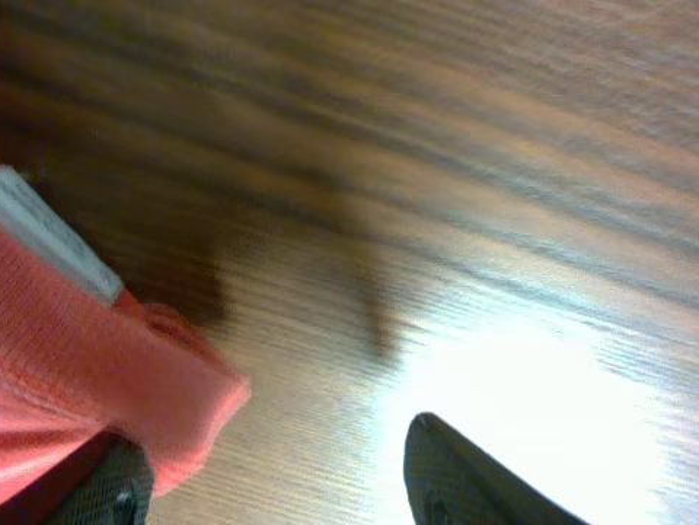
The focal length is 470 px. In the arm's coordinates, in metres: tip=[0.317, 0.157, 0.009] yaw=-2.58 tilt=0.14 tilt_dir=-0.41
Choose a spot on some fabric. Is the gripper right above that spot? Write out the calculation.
Fabric: pixel (61, 379)
Going straight down, the gripper lands at: (286, 376)
Gap right in the image ≈ -0.039 m
Gap up in the image ≈ 0.014 m
Image right, in the arm's axes = (cos(yaw), sin(yaw)) = (cos(-2.58), sin(-2.58)) = (-0.846, -0.533)
Image up, in the arm's axes = (-sin(yaw), cos(yaw)) = (0.533, -0.846)
Move = gap right · image right + gap up · image up = -0.039 · (-0.846, -0.533) + 0.014 · (0.533, -0.846) = (0.040, 0.009) m
New position = tip + move = (0.317, 0.157) + (0.040, 0.009) = (0.357, 0.166) m
Distance to move = √(0.040² + 0.009²) = 0.041 m
Lined up (within 0.02 m)? 0.041 ≥ 0.02, so no
